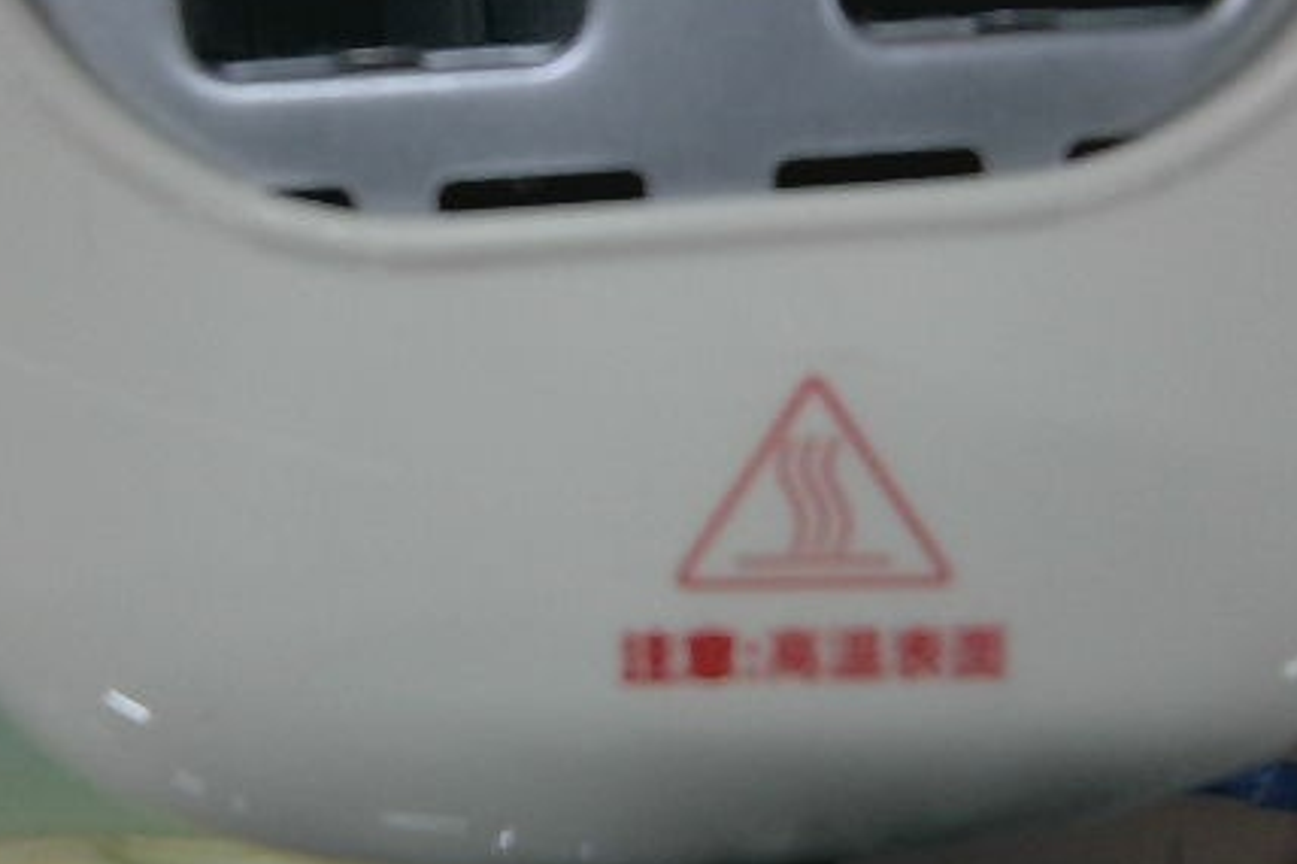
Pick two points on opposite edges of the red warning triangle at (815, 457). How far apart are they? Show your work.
Real span: about 1.4 cm
Endpoints: (815, 377), (815, 589)
Apparent span = 589 - 377 = 212 px
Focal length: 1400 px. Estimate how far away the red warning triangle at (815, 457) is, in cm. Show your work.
Depth = focal length * real span / apparent span = 1400 * 1.4 / 212 = 9.2 cm
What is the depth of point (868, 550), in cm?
9.1
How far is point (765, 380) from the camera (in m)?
0.090
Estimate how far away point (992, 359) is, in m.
0.090
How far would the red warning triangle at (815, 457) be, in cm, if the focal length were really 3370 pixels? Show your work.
Depth = focal length * real span / apparent span = 3370 * 1.4 / 212 = 22.3 cm
